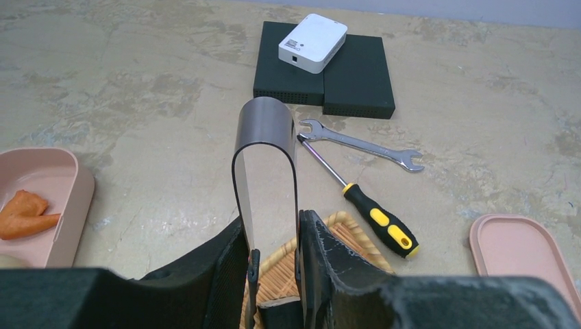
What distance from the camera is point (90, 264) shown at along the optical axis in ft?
0.979

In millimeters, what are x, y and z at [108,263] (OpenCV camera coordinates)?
(-192, 99, 300)

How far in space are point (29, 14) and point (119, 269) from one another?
496 millimetres

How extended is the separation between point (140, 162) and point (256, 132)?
1.112 feet

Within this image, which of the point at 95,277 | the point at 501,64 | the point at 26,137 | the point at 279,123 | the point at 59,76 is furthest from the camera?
the point at 501,64

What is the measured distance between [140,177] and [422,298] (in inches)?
14.87

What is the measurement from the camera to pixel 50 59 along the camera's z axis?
44.4 cm

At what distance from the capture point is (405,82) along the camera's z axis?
472 millimetres

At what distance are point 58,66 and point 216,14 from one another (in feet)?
0.871

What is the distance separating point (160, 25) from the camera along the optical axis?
19.89 inches

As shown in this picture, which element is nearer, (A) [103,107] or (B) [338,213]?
(B) [338,213]

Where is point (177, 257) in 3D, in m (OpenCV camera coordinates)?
(-0.124, 0.095, 0.308)

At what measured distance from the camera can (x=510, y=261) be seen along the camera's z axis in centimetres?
32.3

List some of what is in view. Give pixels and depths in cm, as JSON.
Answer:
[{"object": "pink lid", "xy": [524, 251], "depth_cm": 33.0}, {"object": "silver wrench", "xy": [363, 142], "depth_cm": 39.8}, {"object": "yellow-and-black screwdriver", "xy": [376, 218], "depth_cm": 32.0}]

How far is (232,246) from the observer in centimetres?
10.0

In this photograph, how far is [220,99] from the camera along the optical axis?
426mm

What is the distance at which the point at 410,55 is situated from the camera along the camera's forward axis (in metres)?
0.507

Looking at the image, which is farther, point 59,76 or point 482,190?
point 59,76
